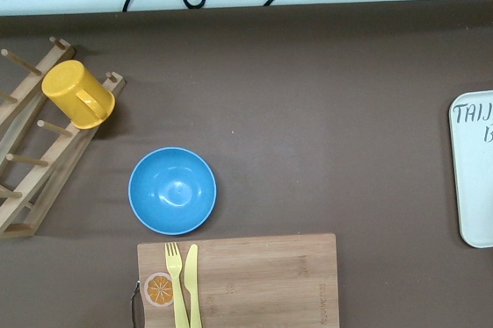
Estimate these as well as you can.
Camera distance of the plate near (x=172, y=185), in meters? roughly 0.566 m
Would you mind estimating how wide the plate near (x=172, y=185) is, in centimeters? roughly 13.6 cm
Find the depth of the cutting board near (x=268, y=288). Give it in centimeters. roughly 56.8 cm
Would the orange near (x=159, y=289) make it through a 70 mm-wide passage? yes
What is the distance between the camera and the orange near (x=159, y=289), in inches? roughly 22.2 in
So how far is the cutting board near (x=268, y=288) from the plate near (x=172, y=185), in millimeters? roughly 234 mm
